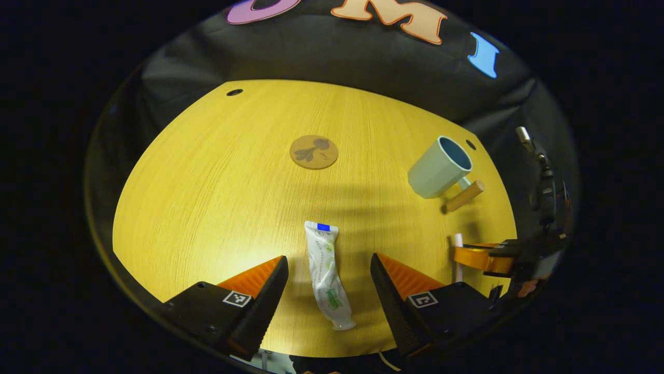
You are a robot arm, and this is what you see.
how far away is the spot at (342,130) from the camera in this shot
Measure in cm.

31.7 centimeters.

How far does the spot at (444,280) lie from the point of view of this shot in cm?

17.9 centimeters.

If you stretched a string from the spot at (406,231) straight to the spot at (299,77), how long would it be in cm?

60.4 centimeters.

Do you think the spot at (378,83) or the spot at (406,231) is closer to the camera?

The spot at (406,231).

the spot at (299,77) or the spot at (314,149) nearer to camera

The spot at (314,149).

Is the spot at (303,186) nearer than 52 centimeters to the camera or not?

Yes.

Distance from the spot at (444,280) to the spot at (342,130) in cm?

36.4 centimeters.

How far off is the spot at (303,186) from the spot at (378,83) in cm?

50.7 centimeters.

